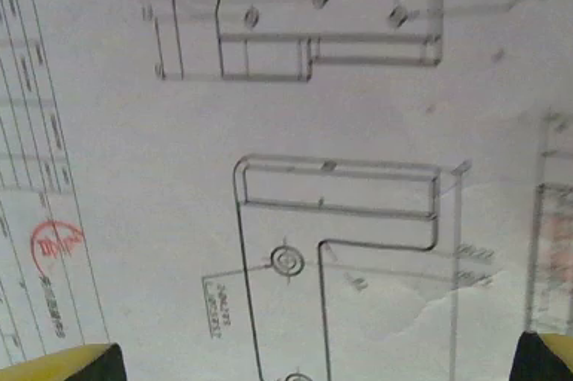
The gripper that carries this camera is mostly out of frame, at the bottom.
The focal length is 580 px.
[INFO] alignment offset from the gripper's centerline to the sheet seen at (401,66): right: 0.6in and up: 1.5in
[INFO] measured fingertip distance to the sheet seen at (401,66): 2.3in
